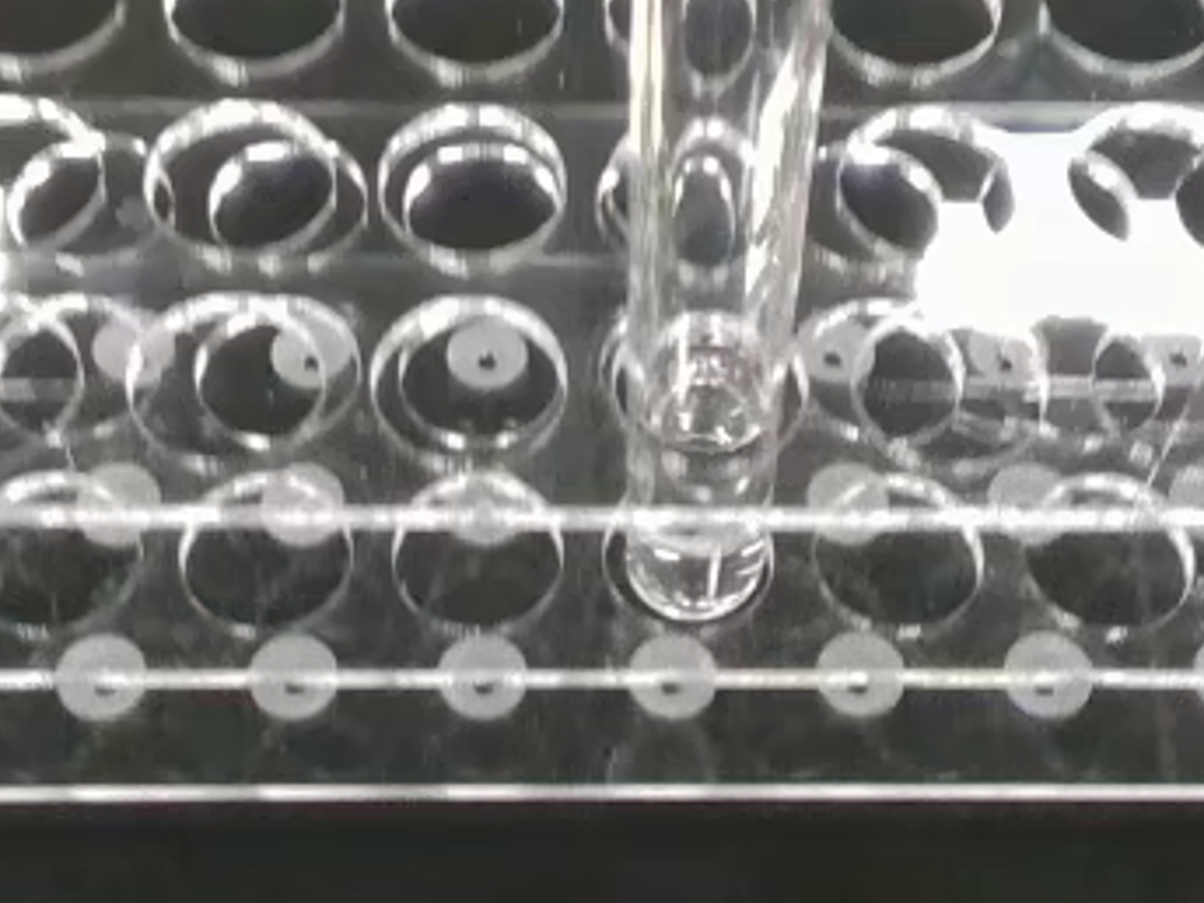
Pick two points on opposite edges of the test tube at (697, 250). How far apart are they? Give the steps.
Actual size ~ 1.6 cm
Edge pixels: (631, 243), (798, 261)
Size in pixels = sqrt((798 - 631)**2 + (261 - 243)**2) = 168 px
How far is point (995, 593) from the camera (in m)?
0.244
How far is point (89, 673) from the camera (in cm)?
23.4
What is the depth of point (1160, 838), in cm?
26.5
